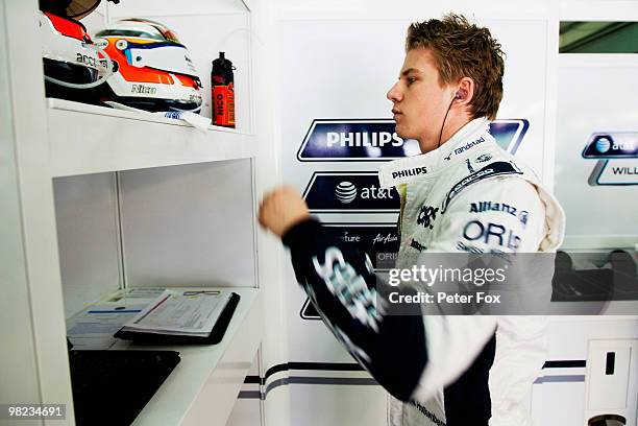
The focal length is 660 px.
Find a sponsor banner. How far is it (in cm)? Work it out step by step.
Pixel: (383, 140)
Opposite edges: (301, 144), (524, 134)
Size in pixels = √((524 - 301)² + (144 - 134)²) = 223 px
Physical size ≈ 64.4 cm
Distance from the camera = focal length · physical size / size in pixels = 660 · 64.4 / 223 = 190.6 cm
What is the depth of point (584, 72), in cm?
205.0
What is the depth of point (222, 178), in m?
1.81
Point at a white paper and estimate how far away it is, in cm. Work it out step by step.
Pixel: (180, 313)
Opposite edges: (124, 325), (225, 305)
Size in pixels = √((225 - 124)² + (325 - 305)²) = 103 px
Physical size ≈ 23.7 cm
Distance from the camera = focal length · physical size / size in pixels = 660 · 23.7 / 103 = 151.9 cm
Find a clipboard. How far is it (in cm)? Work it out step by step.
Pixel: (185, 338)
Opposite edges: (114, 336), (231, 317)
Size in pixels = √((231 - 114)² + (336 - 317)²) = 119 px
Physical size ≈ 25.2 cm
Distance from the camera = focal length · physical size / size in pixels = 660 · 25.2 / 119 = 139.8 cm
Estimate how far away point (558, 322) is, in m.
1.98
